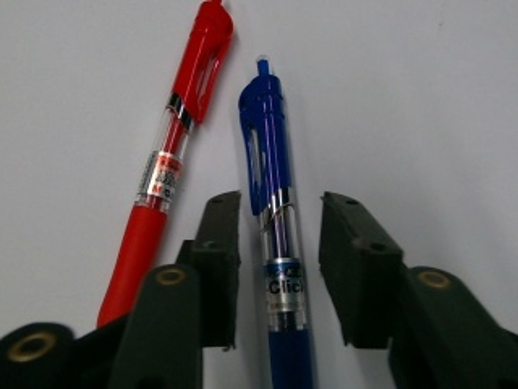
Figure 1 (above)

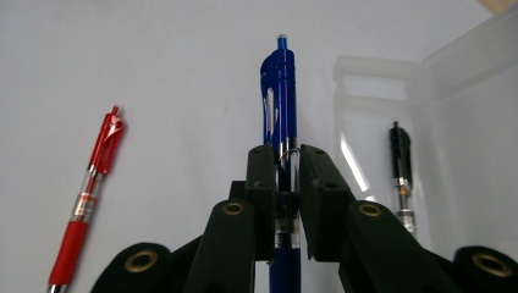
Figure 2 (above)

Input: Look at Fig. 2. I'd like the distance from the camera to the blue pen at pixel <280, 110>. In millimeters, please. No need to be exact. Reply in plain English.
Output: From where the picture was taken, the blue pen at pixel <280, 110> is about 96 millimetres away.
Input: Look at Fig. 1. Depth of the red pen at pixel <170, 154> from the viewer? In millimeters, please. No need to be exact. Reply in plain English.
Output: The red pen at pixel <170, 154> sits 118 millimetres from the camera.
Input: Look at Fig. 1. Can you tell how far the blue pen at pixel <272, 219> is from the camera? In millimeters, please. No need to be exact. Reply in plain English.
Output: From the look of it, the blue pen at pixel <272, 219> is 111 millimetres from the camera.
